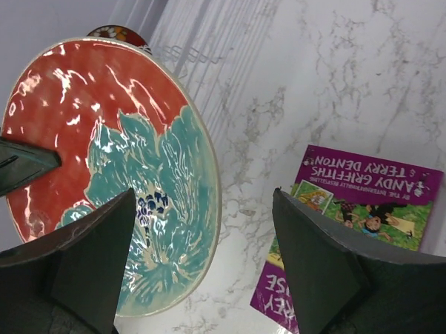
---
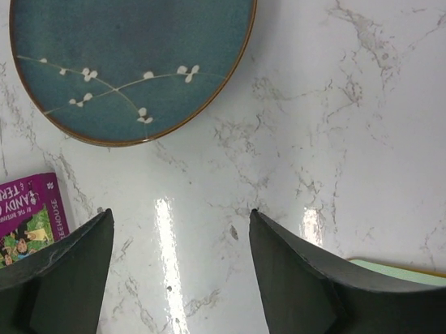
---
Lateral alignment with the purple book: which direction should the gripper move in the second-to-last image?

right

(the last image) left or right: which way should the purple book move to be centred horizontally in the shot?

right

